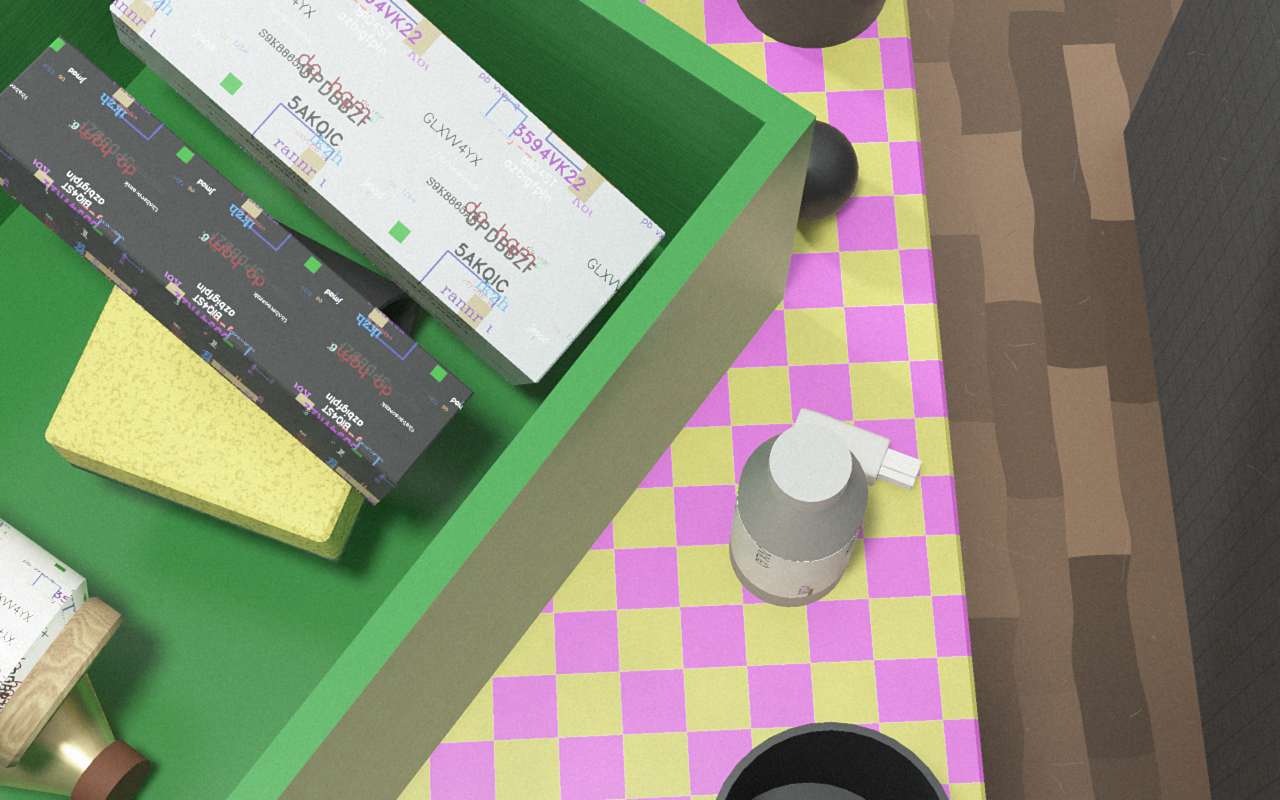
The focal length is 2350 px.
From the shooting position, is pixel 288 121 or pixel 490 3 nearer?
pixel 288 121

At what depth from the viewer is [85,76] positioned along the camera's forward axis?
2.679 ft

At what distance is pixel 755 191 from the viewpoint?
2.710ft

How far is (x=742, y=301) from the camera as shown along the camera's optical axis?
923 millimetres

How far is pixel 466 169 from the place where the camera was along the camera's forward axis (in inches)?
33.83

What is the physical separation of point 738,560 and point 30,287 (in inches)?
12.68

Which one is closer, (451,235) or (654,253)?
(451,235)

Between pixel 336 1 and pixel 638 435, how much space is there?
199 millimetres

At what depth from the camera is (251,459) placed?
2.808 ft

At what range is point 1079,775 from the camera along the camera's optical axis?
160.2cm

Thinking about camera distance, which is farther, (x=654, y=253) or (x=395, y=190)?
(x=654, y=253)

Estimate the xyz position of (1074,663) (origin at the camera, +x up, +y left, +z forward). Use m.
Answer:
(-0.183, -0.302, 1.629)

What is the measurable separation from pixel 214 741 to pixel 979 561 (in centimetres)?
83.4

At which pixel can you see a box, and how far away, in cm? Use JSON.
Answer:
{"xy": [220, 272], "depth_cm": 81.5}

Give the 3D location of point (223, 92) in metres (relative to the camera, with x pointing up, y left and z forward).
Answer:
(0.111, 0.150, 0.845)

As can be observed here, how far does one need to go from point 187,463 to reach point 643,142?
217 mm

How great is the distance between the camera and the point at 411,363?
0.830 meters

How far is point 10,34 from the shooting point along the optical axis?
915 mm
